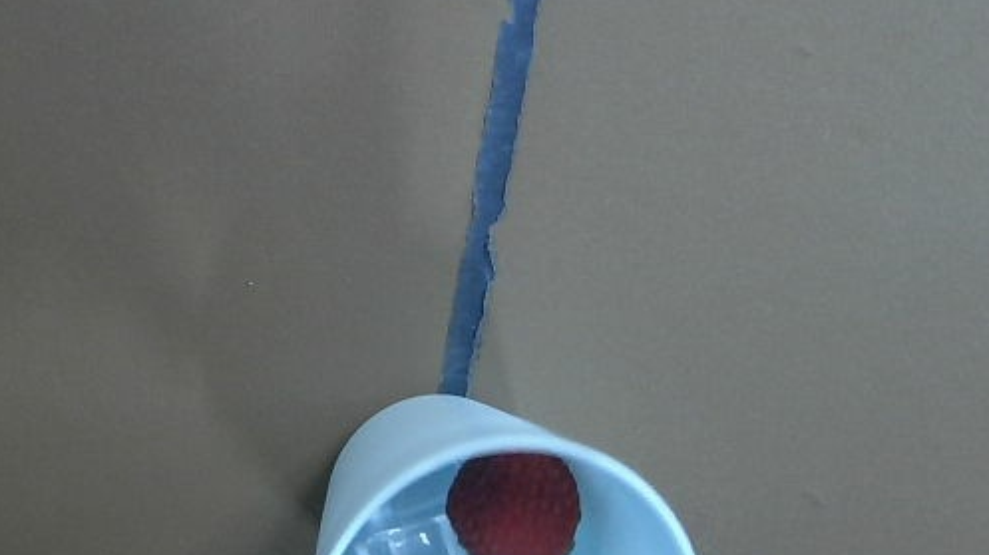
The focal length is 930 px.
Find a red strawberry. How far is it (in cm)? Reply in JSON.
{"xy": [518, 520], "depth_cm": 23.1}
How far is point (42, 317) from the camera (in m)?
0.245
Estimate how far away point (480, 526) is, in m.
0.236
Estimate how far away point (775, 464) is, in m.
0.260
